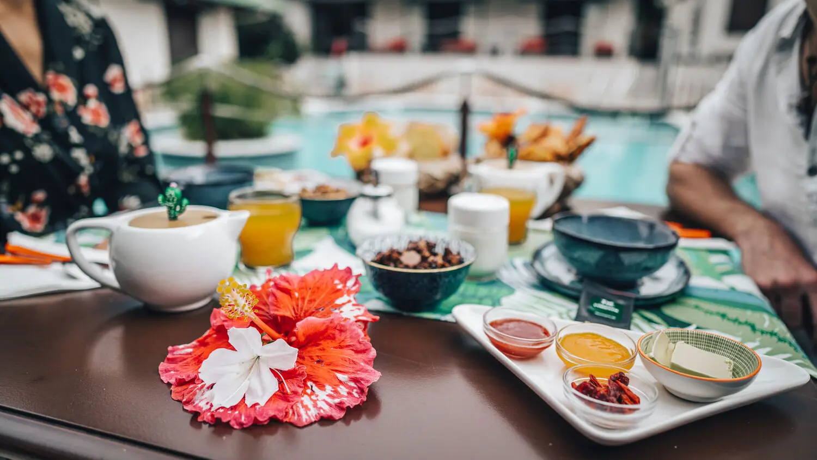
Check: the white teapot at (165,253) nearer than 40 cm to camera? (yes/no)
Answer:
No
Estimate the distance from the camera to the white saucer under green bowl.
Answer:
76.8 cm
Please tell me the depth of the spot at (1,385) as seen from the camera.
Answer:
56.4 cm
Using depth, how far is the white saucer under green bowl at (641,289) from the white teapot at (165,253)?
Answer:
56.6 cm
